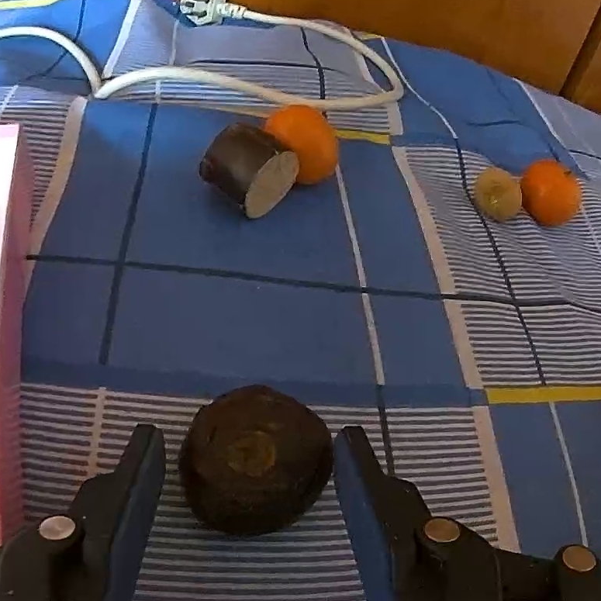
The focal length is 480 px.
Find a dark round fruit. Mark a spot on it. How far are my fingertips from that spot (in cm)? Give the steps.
Where the fingertips would meet: pixel (245, 435), depth ~ 13.1 cm
Dark round fruit: pixel (257, 451), depth ~ 11.2 cm
Ahead = object depth - fingertip depth = 11.2 - 13.1 = -1.9 cm
Right of the fingertips ~ 0.3 cm
Down from the fingertips ~ -0.1 cm
Straight-line distance = sqrt(ahead**2 + right**2 + down**2) = sqrt((-1.9)**2 + 0.3**2 + (-0.1)**2) = 1.9 cm
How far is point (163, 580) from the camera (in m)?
0.112
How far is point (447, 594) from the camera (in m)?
0.060
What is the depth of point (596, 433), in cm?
15.6
